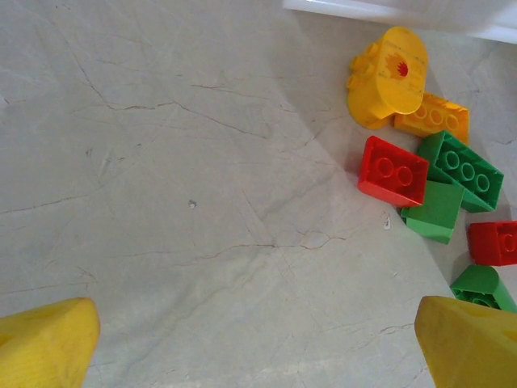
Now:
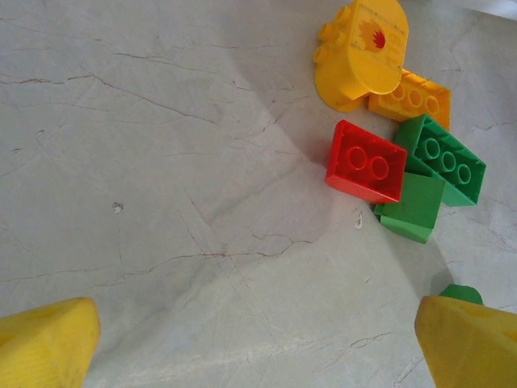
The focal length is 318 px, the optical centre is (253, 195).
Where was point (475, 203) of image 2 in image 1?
[494, 208]
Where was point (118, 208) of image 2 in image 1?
[192, 205]
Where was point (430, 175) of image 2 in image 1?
[451, 183]
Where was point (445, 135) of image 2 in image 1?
[464, 148]
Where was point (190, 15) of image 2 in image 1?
[247, 53]
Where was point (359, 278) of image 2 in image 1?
[387, 272]
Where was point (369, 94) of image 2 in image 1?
[395, 114]
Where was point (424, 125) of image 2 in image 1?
[444, 140]
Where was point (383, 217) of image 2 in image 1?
[408, 219]
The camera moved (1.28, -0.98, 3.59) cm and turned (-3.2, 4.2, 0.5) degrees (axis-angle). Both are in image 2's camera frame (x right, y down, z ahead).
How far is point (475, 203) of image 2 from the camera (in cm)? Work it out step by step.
In image 1: (494, 208)
Lens distortion: small
Corrected for the turn = (494, 208) rotated by (3.2, -4.2, -0.5) degrees = (459, 188)
Disparity in x = 459 − 475 = -16 px
Pixels from centre = 459 − 253 = 206 px
Depth = (focal length × move right − pixels from centre × move ahead) / disparity = (318 × 1.28 − 206 × 3.59) / (-16) = (407.04 − 739.54) / (-16) = -332.5 / (-16) = 20.8 cm
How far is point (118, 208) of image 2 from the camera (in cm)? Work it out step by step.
In image 1: (192, 205)
Lens distortion: small
Corrected for the turn = (192, 205) rotated by (3.2, -4.2, -0.5) degrees = (167, 188)
Disparity in x = 167 − 118 = 49 px
Pixels from centre = 167 − 253 = -86 px
Depth = (focal length × move right − pixels from centre × move ahead) / disparity = (318 × 1.28 − (-86) × 3.59) / 49 = (407.04 − (-308.74)) / 49 = 715.78 / 49 = 14.6 cm
